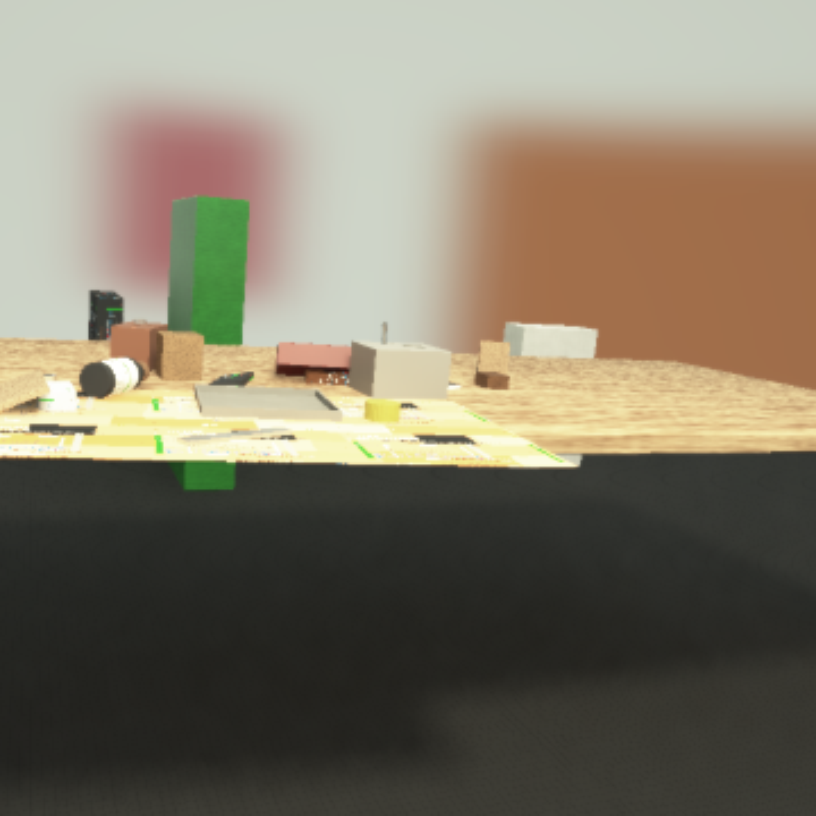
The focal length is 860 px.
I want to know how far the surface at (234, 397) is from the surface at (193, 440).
30.2 centimeters
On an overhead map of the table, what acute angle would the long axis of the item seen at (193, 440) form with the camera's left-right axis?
47 deg
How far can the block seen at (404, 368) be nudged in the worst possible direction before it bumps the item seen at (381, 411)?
14.4 centimeters
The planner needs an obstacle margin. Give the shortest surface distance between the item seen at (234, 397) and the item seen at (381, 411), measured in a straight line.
3.7 centimeters
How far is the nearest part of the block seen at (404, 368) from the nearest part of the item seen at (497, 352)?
17.3 centimeters
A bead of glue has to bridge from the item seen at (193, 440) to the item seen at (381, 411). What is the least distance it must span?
15.5 centimeters
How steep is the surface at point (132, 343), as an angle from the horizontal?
90 deg
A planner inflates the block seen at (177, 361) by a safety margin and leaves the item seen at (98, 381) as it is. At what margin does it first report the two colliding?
8.4 centimeters
